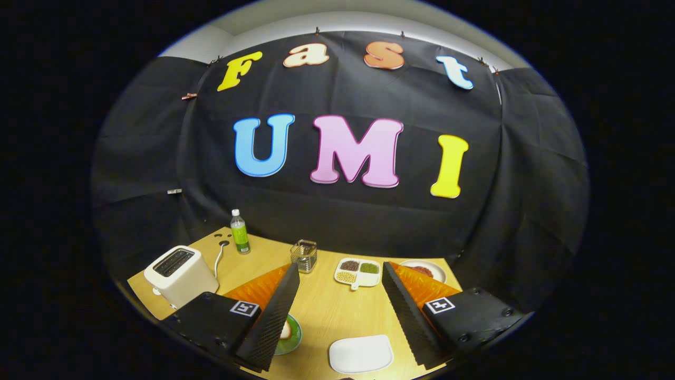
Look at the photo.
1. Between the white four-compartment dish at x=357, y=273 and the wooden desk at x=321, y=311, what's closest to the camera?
the wooden desk
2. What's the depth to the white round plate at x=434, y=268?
0.551 m
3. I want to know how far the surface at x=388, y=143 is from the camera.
0.661 m
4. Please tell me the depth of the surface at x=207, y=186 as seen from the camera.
0.810 m
